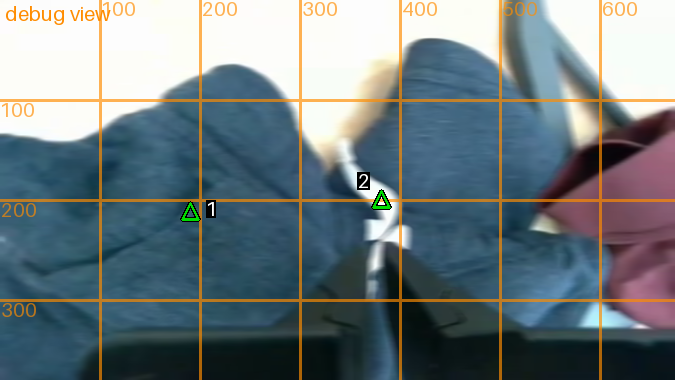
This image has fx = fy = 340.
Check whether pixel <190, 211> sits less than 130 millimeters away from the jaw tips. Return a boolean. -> True
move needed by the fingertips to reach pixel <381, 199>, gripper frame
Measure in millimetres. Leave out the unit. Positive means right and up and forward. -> 8, 2, 43
